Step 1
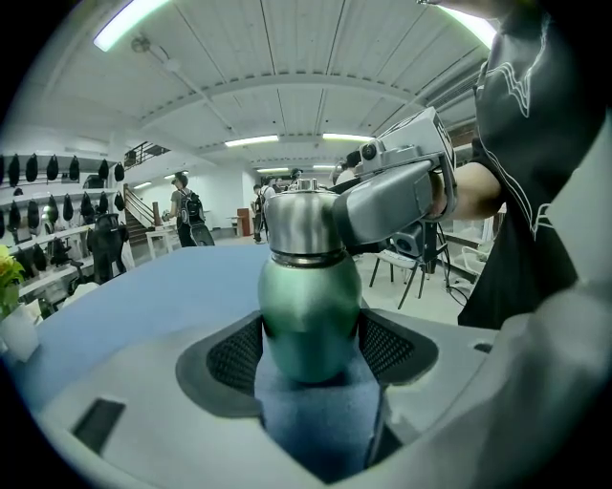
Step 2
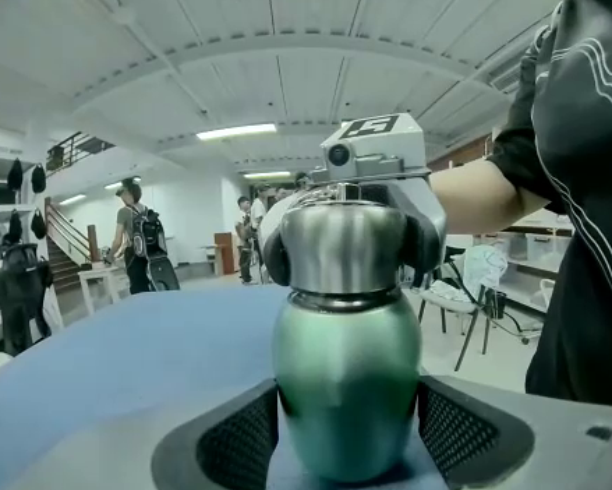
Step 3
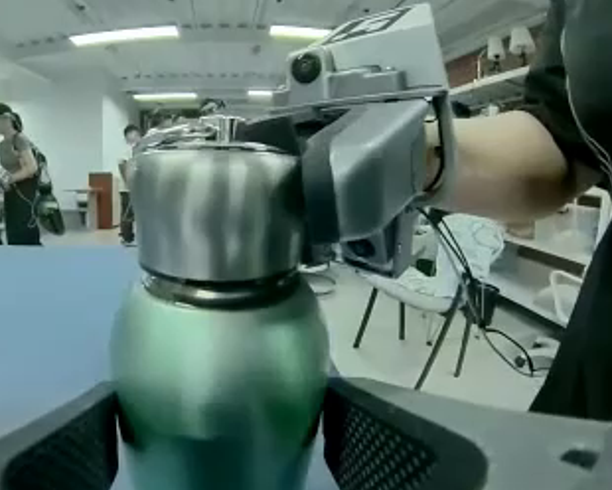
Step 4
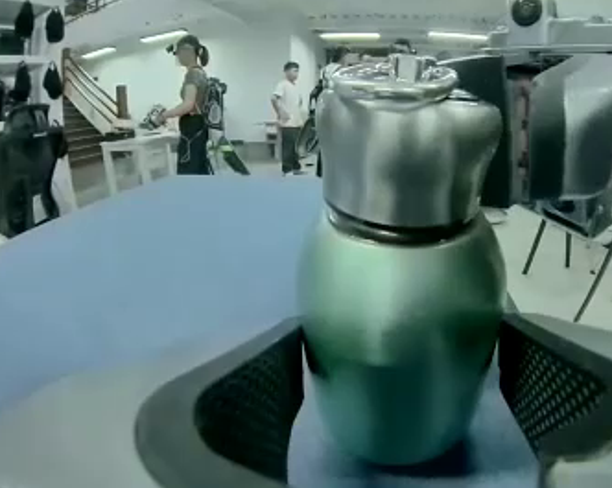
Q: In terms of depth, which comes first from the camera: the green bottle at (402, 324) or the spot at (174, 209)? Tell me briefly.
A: The green bottle at (402, 324), by the look of it.
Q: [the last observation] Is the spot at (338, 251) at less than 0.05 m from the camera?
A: no
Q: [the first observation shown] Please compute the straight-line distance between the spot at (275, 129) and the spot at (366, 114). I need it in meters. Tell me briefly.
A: 2.07 m
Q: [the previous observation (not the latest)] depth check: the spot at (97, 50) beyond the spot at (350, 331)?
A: yes
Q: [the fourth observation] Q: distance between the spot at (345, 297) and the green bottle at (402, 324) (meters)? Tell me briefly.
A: My estimate is 0.02 m.
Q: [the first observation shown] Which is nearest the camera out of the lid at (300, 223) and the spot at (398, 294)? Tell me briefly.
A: The lid at (300, 223) sits closer.
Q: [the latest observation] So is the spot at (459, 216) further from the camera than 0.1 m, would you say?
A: no
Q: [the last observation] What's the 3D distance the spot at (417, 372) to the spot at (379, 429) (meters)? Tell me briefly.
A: That's roughly 0.04 m.
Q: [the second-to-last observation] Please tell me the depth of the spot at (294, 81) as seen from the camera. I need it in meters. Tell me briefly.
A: Maybe 0.15 m.
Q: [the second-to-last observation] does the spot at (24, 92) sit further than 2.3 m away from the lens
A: yes
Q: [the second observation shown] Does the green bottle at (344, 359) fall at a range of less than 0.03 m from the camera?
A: no
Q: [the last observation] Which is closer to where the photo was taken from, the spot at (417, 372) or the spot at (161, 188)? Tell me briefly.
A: The spot at (417, 372), I think.
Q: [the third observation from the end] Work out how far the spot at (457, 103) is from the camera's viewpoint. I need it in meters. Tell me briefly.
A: Approximately 2.42 m.
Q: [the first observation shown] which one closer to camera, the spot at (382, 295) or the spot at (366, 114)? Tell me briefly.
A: The spot at (382, 295), it seems.
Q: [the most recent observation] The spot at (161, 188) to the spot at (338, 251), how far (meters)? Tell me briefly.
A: Somewhere around 0.55 m.
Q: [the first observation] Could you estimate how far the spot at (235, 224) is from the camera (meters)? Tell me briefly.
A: That's 4.58 m.
